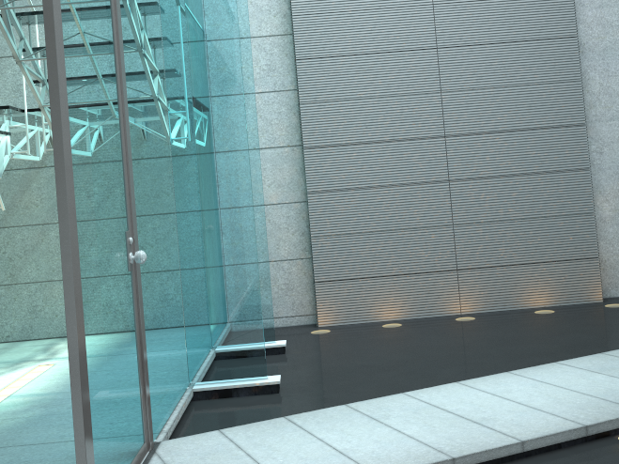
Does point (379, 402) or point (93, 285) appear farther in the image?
point (379, 402)

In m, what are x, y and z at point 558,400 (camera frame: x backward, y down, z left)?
(-3.28, 0.65, -0.97)

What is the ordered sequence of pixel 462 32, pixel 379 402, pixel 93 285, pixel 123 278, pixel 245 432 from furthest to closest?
pixel 462 32, pixel 379 402, pixel 245 432, pixel 123 278, pixel 93 285

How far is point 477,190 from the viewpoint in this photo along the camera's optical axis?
5.78 meters

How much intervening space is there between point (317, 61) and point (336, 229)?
3.87 ft

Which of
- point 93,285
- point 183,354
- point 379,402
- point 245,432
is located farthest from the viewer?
point 183,354

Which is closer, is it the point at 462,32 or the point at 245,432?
the point at 245,432

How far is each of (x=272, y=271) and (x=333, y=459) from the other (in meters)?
3.20

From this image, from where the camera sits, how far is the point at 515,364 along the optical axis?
420 centimetres

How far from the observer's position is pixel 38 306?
5986 millimetres

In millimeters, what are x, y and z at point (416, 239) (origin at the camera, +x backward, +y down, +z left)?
(-5784, 53, -743)

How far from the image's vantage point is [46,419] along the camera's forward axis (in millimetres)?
3728

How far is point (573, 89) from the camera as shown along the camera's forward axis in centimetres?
574

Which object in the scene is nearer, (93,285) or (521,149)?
(93,285)

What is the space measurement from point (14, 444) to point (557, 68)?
422 centimetres

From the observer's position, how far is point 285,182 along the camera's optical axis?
595 cm

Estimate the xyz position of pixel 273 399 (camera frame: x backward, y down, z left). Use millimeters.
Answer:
(-3949, 772, 164)

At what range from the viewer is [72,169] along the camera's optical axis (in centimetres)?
236

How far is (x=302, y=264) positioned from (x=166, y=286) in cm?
235

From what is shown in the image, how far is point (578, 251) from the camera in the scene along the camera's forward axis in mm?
5798

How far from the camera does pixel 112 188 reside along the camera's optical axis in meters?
2.82

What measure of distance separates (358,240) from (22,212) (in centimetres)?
239

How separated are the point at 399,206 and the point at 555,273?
1.18 metres
